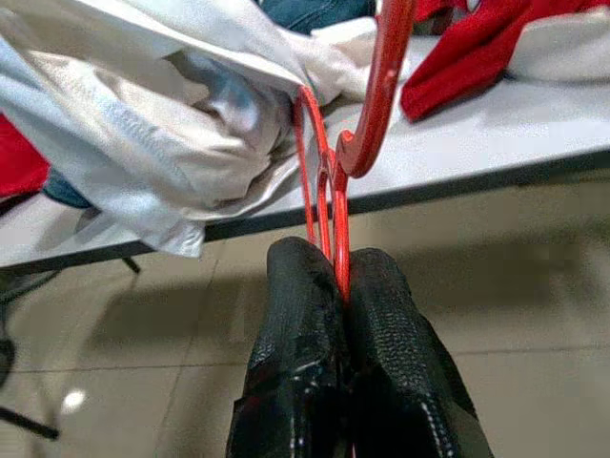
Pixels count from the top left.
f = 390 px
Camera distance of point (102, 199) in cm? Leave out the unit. 24.6
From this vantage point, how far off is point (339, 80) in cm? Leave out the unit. 30.1
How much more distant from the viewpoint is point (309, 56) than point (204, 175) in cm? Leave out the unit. 4.5
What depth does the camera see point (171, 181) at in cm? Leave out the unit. 23.0
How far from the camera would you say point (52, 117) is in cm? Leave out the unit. 20.7
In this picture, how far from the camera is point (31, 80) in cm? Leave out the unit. 19.9
